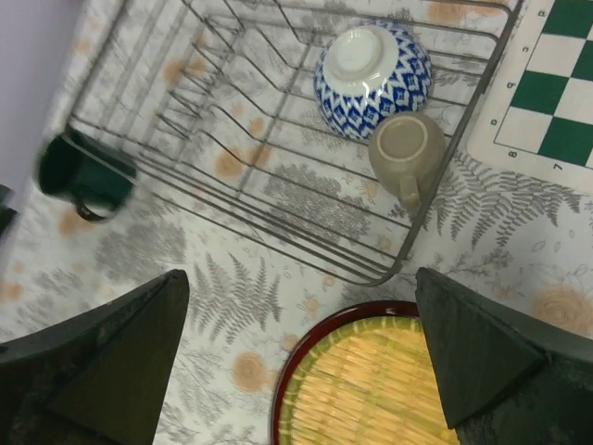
Input: How far away does the yellow woven-look plate located at (x=370, y=389) sit from the point where this was shot?
Output: 30.0 cm
Input: Find the distance between the dish rack located at (x=277, y=185) and the camera.
Output: 44.9 cm
Input: Say the depth of the small olive cup located at (x=407, y=148).
Output: 31.3 cm
Input: How much distance separates the camera from the blue patterned bowl located at (x=372, y=79)?
Output: 34.5 cm
Input: Can you tell how far pixel (x=412, y=138) is from the camera?
Output: 31.3 cm
Input: What distance separates the dark green mug located at (x=82, y=176) from the camera?
Output: 47.1 cm
Input: Which of these two is further from the camera: pixel (x=113, y=350), pixel (x=267, y=392)?
Output: pixel (x=267, y=392)
Input: How far into the scene is pixel (x=582, y=181), counting from the camera?
Output: 32.4 cm
